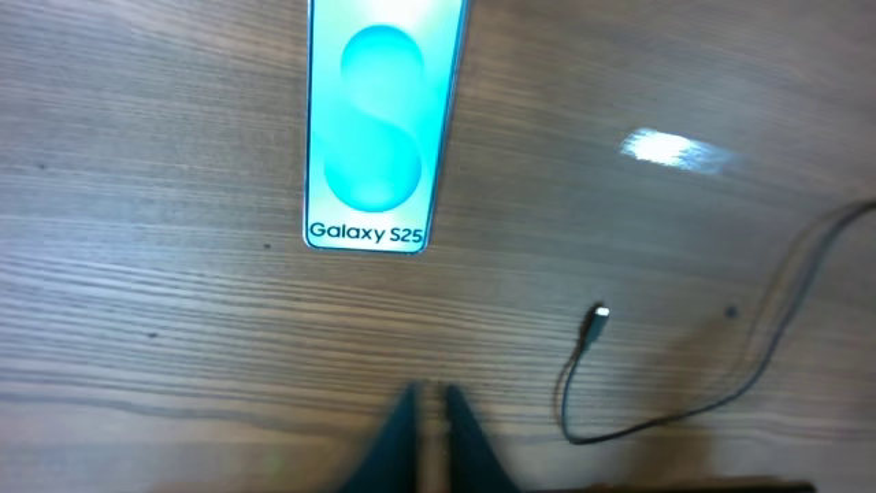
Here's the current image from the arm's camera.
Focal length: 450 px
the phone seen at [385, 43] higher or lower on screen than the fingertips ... higher
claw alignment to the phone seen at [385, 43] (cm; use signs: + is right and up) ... [-2, 7]
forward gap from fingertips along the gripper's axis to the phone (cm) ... 16
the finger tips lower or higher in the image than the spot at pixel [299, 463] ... higher
